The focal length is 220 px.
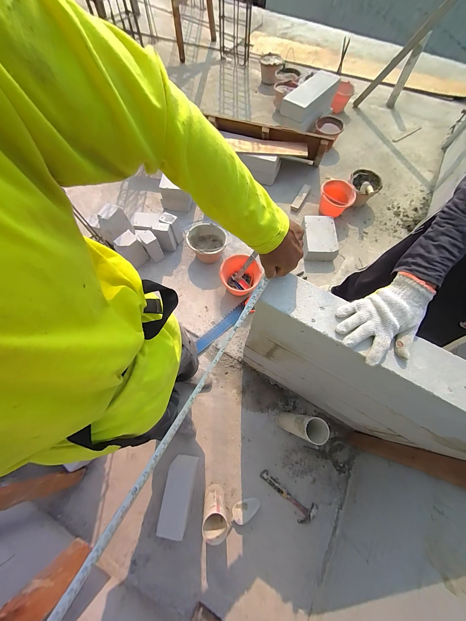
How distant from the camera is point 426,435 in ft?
1.961

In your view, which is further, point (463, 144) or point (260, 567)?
point (463, 144)

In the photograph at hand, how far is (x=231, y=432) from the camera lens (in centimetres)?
111.7

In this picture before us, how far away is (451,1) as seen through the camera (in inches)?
57.95

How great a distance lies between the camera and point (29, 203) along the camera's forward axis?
14.7 centimetres

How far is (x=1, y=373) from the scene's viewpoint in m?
0.140

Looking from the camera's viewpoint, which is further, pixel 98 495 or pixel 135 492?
pixel 98 495

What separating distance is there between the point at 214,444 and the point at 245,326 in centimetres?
64.2

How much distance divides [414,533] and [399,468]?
0.685ft

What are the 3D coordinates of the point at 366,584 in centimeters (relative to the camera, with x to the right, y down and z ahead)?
(45.9, 94.5, 75.2)

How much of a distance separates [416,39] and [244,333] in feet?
8.437

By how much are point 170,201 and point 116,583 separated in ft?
6.637

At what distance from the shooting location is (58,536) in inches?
33.99

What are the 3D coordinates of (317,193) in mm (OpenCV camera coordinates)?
(653, -900, 1676)

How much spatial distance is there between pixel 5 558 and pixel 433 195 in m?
3.121

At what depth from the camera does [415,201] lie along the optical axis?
68.29 inches

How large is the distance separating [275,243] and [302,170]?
79.53 inches

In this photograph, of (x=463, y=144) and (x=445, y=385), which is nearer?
(x=445, y=385)

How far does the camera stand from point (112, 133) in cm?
18.5

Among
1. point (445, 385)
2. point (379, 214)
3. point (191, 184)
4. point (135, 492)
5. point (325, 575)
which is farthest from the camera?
point (379, 214)

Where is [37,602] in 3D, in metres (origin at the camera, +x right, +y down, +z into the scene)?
(-0.509, 0.760, 0.567)

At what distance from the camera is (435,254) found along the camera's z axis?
15.45 inches

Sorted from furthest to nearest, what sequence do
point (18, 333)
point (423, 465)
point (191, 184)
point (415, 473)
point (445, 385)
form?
point (415, 473) > point (423, 465) > point (445, 385) > point (191, 184) > point (18, 333)
